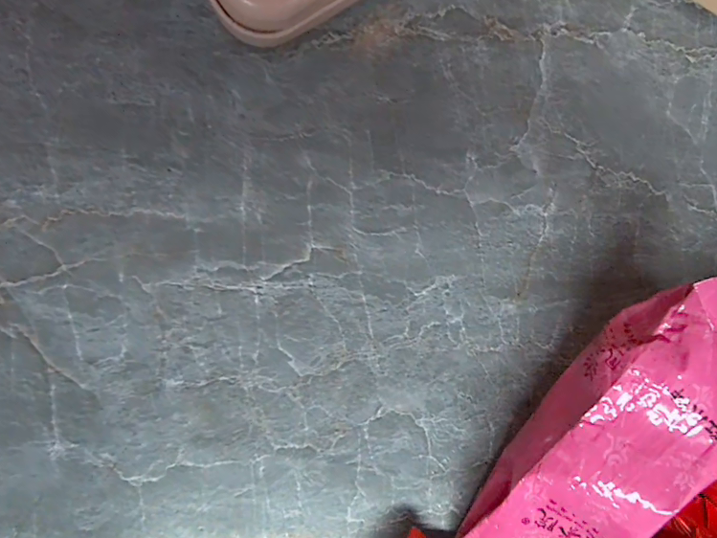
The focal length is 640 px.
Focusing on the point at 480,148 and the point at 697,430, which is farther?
the point at 480,148

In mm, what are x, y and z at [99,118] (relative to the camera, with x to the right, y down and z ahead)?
(-79, -44, 220)

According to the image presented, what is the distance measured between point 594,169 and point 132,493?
0.194m

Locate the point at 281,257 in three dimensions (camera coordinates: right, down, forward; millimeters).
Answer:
(-24, -3, 226)

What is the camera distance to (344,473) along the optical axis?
0.230 metres

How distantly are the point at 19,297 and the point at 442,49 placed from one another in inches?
6.17

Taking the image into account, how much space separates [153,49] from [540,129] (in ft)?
0.435

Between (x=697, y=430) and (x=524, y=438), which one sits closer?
(x=697, y=430)

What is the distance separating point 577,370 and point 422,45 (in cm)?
11.9

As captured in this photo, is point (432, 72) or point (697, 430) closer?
point (697, 430)

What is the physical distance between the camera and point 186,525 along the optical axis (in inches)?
8.90

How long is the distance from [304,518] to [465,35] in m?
0.169

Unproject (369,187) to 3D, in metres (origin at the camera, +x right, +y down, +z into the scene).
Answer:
(0.006, -0.026, 0.227)

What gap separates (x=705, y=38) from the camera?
0.236m

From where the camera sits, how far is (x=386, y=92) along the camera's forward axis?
0.227 m

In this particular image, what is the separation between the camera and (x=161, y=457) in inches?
8.85

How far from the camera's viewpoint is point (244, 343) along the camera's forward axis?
0.226 meters

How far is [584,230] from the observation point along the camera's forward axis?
0.235 m

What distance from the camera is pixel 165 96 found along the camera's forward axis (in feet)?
0.725

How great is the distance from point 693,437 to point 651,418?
0.045ft

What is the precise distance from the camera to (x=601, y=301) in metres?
0.237
